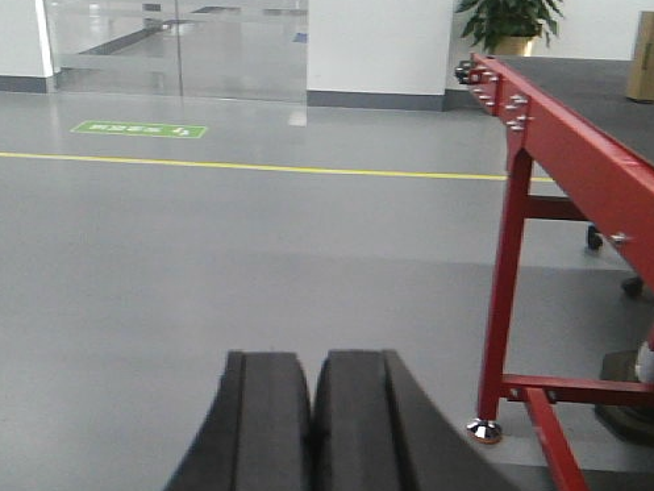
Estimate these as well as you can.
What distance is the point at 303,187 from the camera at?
The point at 303,187 sits about 114.9 in away.
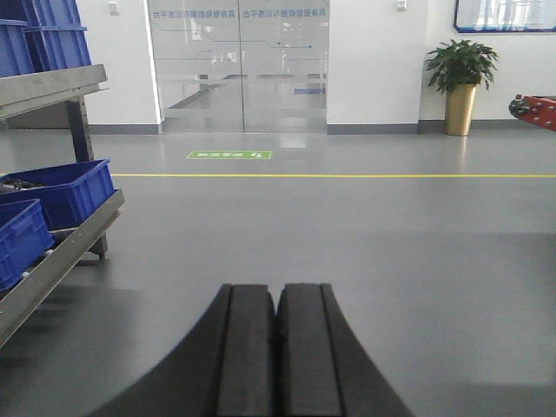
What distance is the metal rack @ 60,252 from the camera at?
The metal rack @ 60,252 sits about 55.2 in away.
